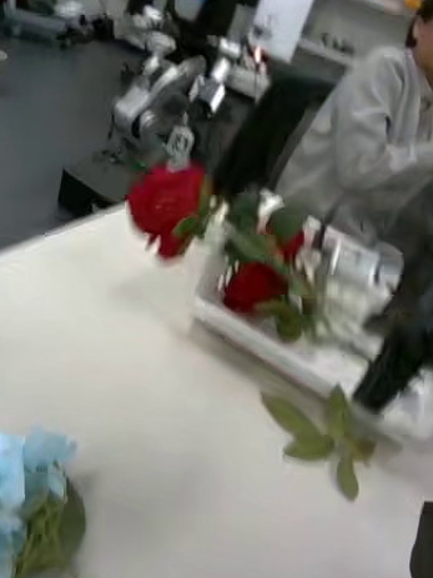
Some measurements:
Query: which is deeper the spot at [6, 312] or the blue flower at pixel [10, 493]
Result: The spot at [6, 312]
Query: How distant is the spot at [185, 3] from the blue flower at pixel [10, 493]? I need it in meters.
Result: 2.04 m
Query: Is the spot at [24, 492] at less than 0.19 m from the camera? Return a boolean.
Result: False
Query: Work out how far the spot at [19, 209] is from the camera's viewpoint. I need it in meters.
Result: 2.31 m
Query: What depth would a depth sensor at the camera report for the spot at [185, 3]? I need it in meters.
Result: 1.91 m
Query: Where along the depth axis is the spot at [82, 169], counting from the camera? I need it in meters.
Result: 2.40 m
